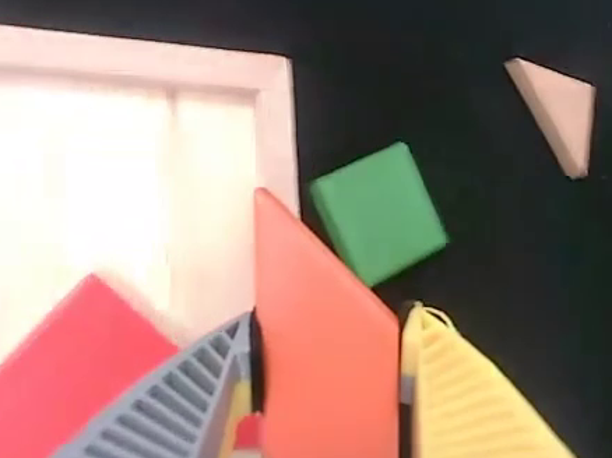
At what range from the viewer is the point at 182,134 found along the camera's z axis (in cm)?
18.4

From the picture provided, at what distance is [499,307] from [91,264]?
14.3 cm

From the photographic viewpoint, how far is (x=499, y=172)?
23.9cm

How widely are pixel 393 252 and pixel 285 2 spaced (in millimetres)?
88

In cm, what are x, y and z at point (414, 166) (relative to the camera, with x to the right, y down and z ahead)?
(3.6, -2.1, 21.1)

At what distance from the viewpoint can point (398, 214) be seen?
206 mm

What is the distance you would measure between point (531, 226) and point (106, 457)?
7.63 inches

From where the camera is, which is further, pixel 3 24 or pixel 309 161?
pixel 309 161

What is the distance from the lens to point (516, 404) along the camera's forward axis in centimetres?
10.3

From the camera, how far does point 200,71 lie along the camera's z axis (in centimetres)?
18.5

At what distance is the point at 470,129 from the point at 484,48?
0.03 meters

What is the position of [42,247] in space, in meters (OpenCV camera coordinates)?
(-0.069, 0.005, 0.166)

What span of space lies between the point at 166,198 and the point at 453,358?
0.321ft

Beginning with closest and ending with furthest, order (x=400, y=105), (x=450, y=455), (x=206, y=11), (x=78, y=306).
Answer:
(x=450, y=455) < (x=78, y=306) < (x=206, y=11) < (x=400, y=105)

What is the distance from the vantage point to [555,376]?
0.24 meters

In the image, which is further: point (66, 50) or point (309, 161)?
point (309, 161)

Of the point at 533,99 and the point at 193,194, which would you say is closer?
the point at 193,194

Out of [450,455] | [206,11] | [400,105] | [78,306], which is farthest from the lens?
[400,105]

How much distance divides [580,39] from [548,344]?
0.13 m

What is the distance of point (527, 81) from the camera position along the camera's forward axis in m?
0.24

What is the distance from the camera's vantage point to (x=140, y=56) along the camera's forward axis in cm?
17.8

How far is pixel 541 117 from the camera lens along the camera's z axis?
249mm

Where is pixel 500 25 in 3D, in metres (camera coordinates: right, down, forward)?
(0.075, -0.078, 0.248)
